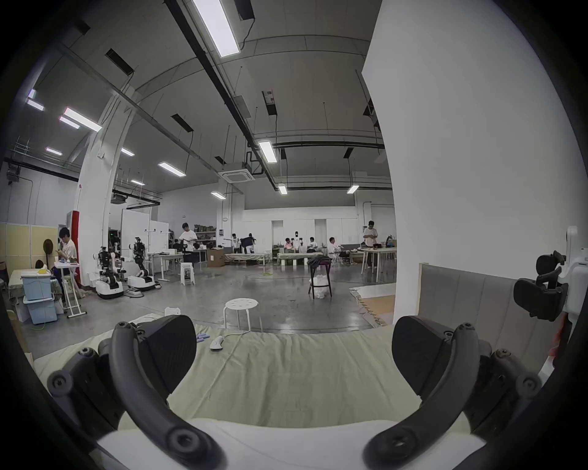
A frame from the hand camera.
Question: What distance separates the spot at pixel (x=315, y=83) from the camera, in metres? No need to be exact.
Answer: It's 3.74 m away.

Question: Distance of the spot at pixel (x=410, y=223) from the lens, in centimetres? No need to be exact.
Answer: The depth is 115 cm.

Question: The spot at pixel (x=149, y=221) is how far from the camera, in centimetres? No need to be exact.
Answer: Around 427 cm.

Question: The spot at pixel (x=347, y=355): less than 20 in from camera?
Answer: Nope.

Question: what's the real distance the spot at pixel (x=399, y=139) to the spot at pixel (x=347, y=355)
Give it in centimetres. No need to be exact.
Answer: 157 cm or so.

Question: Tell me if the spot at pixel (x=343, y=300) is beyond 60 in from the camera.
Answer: Yep.

